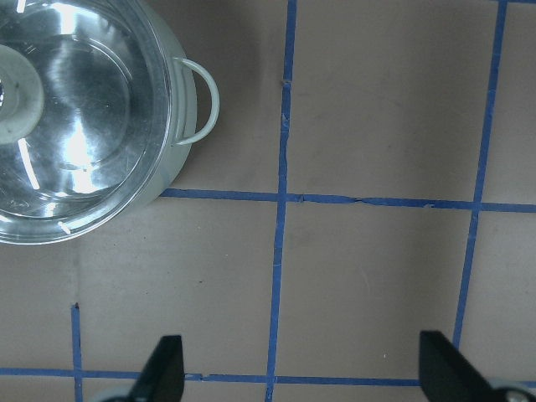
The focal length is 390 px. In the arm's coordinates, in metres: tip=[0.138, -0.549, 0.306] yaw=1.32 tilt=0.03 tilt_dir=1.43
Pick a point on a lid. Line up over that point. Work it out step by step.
Lid: at (93, 126)
Where the gripper would land: (272, 222)
Gap right in the image ≈ -0.177 m
Gap up in the image ≈ 0.111 m
Image right, in the arm's axes = (cos(yaw), sin(yaw)) = (cos(1.32), sin(1.32)) = (0.248, 0.969)
Image up, in the arm's axes = (-sin(yaw), cos(yaw)) = (-0.969, 0.248)
Move = gap right × image right + gap up × image up = -0.177 × (0.248, 0.969) + 0.111 × (-0.969, 0.248) = (-0.151, -0.144) m
Goal = tip + move = (0.138, -0.549) + (-0.151, -0.144) = (-0.013, -0.693) m
Length of the move = √((-0.151)² + (-0.144)²) = 0.209 m
Lined up to begin with (within 0.02 m)? 0.209 ≥ 0.02, so no
